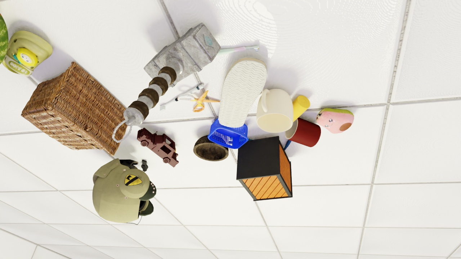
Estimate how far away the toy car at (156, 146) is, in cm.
114.0
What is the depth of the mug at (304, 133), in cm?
101.5
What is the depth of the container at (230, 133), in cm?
105.1
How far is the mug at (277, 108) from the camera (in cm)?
89.2
